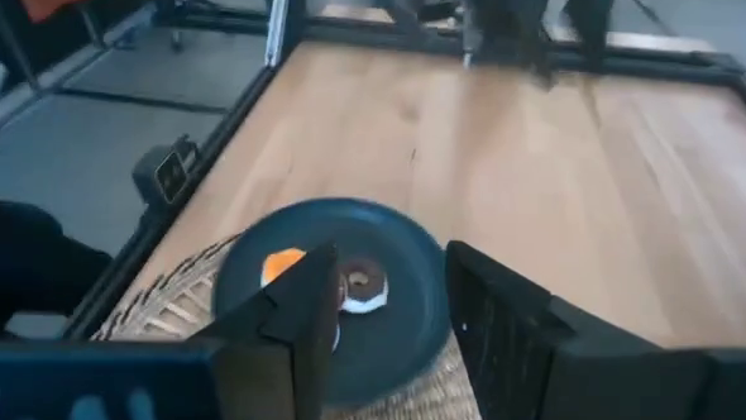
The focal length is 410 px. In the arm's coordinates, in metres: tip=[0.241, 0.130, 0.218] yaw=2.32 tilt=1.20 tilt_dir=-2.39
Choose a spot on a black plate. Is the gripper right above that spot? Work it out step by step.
Black plate: at (402, 301)
Where the gripper would land: below the image
Gap right in the image ≈ 0.029 m
Gap up in the image ≈ 0.130 m
Image right, in the arm's axes = (cos(yaw), sin(yaw)) = (cos(2.32), sin(2.32)) = (-0.681, 0.732)
Image up, in the arm's axes = (-sin(yaw), cos(yaw)) = (-0.732, -0.681)
Move = gap right × image right + gap up × image up = 0.029 × (-0.681, 0.732) + 0.130 × (-0.732, -0.681) = (-0.115, -0.067) m
New position = tip + move = (0.241, 0.130) + (-0.115, -0.067) = (0.126, 0.063) m
Length of the move = √((-0.115)² + (-0.067)²) = 0.133 m
Lined up (within 0.02 m)? 0.133 ≥ 0.02, so no
